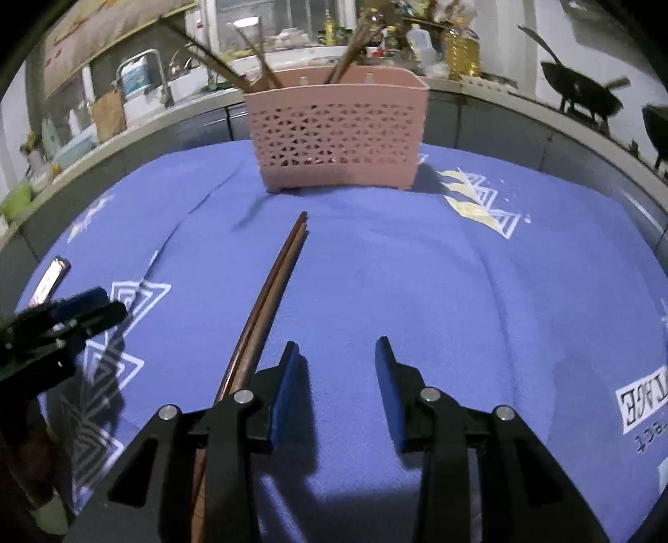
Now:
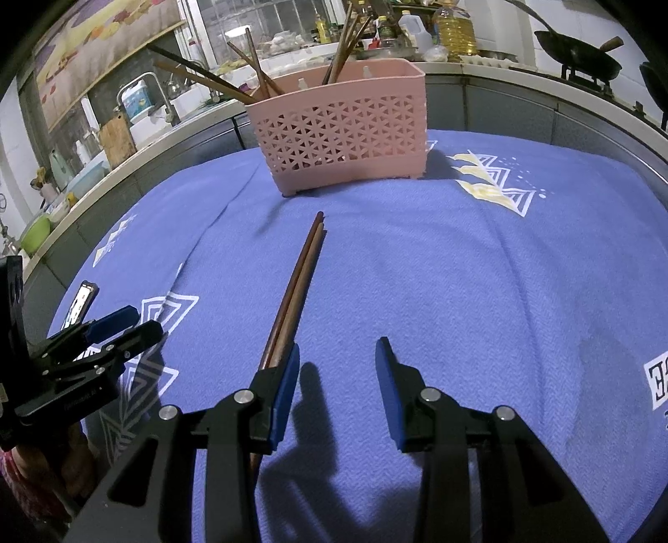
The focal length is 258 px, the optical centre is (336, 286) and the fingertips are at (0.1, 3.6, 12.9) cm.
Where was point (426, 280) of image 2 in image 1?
[408, 290]
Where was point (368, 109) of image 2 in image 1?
[366, 115]
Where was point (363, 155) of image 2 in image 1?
[354, 160]
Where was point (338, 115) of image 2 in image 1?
[335, 117]
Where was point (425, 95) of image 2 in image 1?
[425, 108]
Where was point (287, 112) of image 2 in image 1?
[285, 107]
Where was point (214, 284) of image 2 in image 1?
[188, 274]
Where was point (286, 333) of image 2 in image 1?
[259, 332]
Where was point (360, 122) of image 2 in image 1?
[356, 126]
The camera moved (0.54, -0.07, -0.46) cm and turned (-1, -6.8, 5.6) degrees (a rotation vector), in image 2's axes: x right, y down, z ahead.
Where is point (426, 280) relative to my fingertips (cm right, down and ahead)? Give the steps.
Match in image 1: (408, 290)
Lens distortion: too large to triangulate
Depth by eye ~ 15.1 cm
Right of the camera ~ 5.5 cm
Down from the camera ~ -0.4 cm
Offset = (right, down, depth) - fingertips = (5.5, -0.4, 15.1) - (0.1, 3.6, 12.9) = (5.4, -4.0, 2.2) cm
Would closing now pinch that exact spot? no
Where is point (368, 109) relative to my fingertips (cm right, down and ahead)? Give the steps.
Match in image 1: (366, 115)
Lens distortion: too large to triangulate
Depth by eye ~ 18.0 cm
Right of the camera ~ 2.7 cm
Down from the camera ~ -15.0 cm
Offset = (right, down, depth) - fingertips = (2.7, -15.0, 18.0) - (0.1, 3.6, 12.9) = (2.6, -18.6, 5.1) cm
Would closing now pinch that exact spot? no
